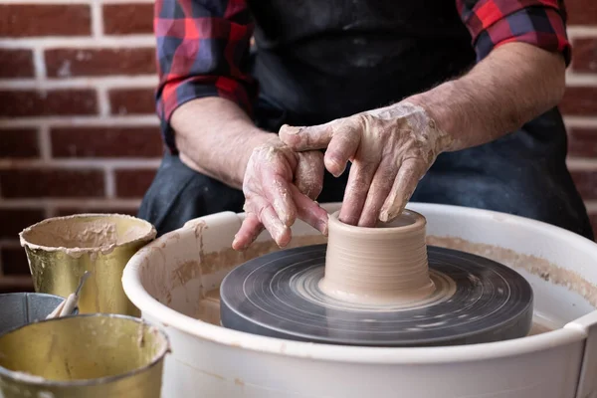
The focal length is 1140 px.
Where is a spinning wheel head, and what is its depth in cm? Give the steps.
Location: (342, 322)
Edge pixels: (223, 298), (530, 307)
Apparent size = sqrt((530 - 223)^2 + (307 - 298)^2) = 307 px
Physical size: about 31.1 cm
Depth = focal length * physical size / apparent size = 1140 * 31.1 / 307 = 115.5 cm
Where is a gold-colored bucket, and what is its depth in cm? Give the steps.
Location: (86, 254)
Edge pixels: (25, 251), (154, 238)
Apparent size = sqrt((154 - 25)^2 + (251 - 238)^2) = 130 px
Physical size: about 14.0 cm
Depth = focal length * physical size / apparent size = 1140 * 14.0 / 130 = 122.8 cm
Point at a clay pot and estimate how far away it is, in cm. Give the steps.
Location: (377, 261)
Edge pixels: (325, 265), (426, 258)
Apparent size = sqrt((426 - 325)^2 + (265 - 258)^2) = 101 px
Physical size: about 10.3 cm
Depth = focal length * physical size / apparent size = 1140 * 10.3 / 101 = 116.3 cm
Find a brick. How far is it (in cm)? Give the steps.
Location: (106, 142)
Edge pixels: (51, 141), (161, 142)
Apparent size = sqrt((161 - 51)^2 + (142 - 141)^2) = 110 px
Physical size: about 19.9 cm
Depth = focal length * physical size / apparent size = 1140 * 19.9 / 110 = 206.2 cm
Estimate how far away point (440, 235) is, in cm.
146.0
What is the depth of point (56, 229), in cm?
130.2
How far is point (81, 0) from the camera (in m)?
1.96
